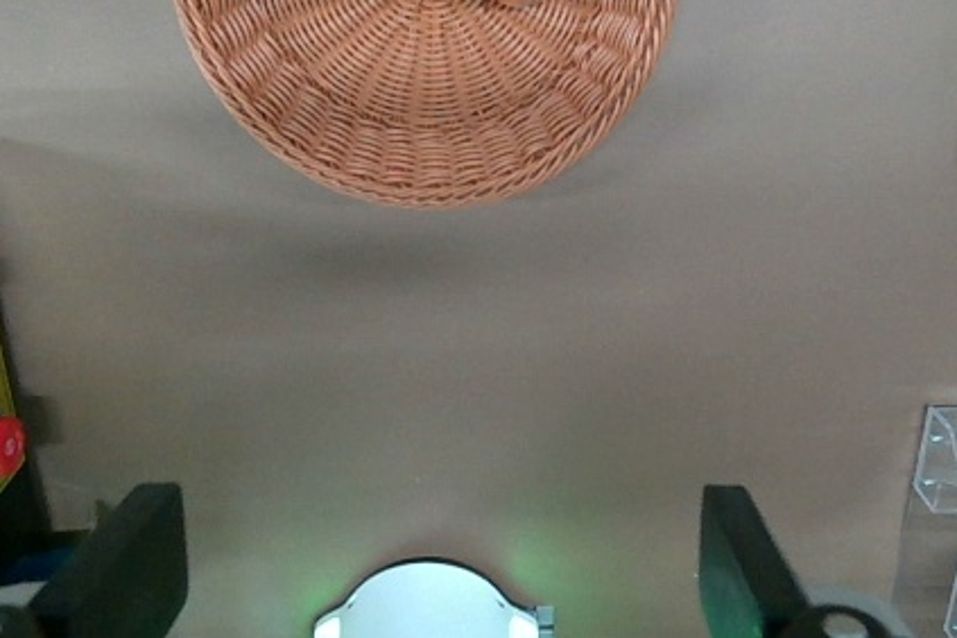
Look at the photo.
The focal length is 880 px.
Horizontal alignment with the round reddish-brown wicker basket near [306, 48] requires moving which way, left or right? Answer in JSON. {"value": "left"}
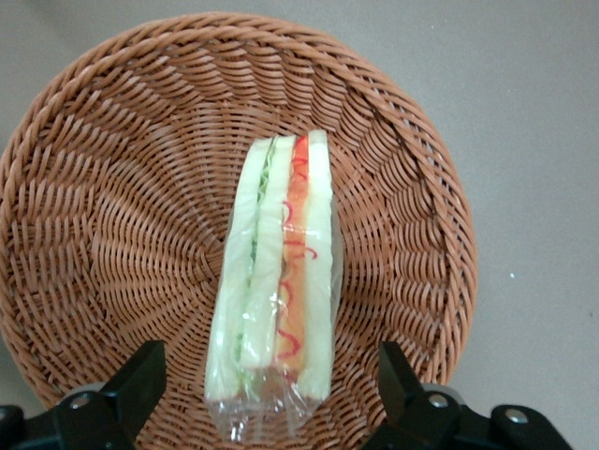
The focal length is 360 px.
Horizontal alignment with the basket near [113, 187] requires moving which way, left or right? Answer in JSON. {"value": "left"}
